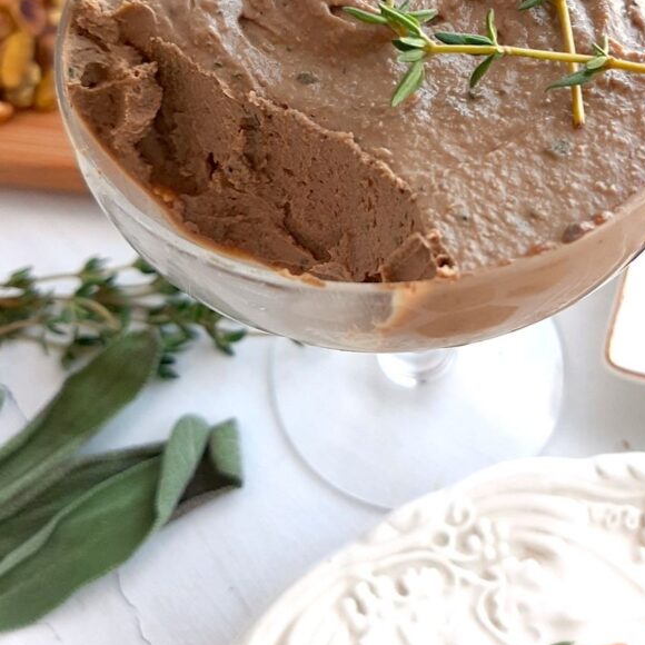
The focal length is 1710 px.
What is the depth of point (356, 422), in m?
0.34
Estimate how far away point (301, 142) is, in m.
0.25
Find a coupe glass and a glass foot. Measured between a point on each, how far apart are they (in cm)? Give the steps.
Coupe glass: pixel (397, 338), depth: about 25.8 cm
Glass foot: pixel (416, 410), depth: about 33.6 cm
Offset across the image: about 2.2 cm
Depth offset = 33.6 - 25.8 = 7.8 cm
Distance = sqrt(offset across the image^2 + depth offset^2) = sqrt(2.2^2 + 7.8^2) = 8.1 cm
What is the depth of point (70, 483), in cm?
31.1
